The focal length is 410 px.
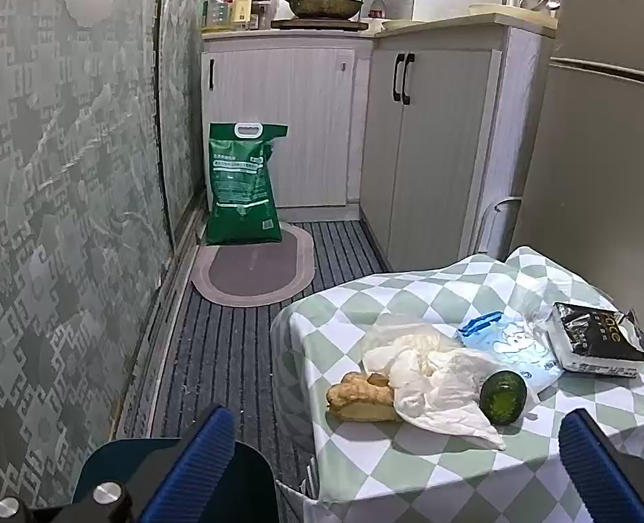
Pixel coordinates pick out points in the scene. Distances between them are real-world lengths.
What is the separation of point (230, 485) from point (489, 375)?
340 millimetres

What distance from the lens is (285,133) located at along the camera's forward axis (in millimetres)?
1385

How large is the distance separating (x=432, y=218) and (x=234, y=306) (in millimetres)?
575

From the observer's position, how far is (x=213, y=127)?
1.332m

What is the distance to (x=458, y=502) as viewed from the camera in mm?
176

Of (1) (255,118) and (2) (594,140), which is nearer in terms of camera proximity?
(2) (594,140)

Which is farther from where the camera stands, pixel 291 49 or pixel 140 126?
pixel 291 49

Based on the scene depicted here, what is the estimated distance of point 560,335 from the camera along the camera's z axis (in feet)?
0.818

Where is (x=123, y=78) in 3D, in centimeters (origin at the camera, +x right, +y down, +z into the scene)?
(-38.6, -34.5, 64.8)

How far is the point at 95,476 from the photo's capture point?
1.151 feet

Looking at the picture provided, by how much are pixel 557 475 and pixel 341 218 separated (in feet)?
4.710

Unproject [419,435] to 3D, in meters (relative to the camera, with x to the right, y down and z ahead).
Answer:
(0.053, 0.099, 0.211)

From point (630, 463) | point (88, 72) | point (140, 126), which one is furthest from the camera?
point (140, 126)

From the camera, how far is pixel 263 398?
0.803 metres

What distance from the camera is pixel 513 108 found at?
1.831 feet

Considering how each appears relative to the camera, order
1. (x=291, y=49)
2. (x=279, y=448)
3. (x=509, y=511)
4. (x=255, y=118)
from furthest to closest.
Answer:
(x=255, y=118) → (x=291, y=49) → (x=279, y=448) → (x=509, y=511)

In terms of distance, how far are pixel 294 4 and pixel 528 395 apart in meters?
1.649

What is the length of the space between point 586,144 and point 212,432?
1.727 ft

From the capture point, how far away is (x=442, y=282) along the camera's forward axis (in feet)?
1.139

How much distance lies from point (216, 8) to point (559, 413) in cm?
144.9

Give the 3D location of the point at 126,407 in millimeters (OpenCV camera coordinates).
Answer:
(-348, 238, 613)

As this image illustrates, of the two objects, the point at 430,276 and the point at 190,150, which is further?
the point at 190,150

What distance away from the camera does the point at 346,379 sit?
0.226 meters
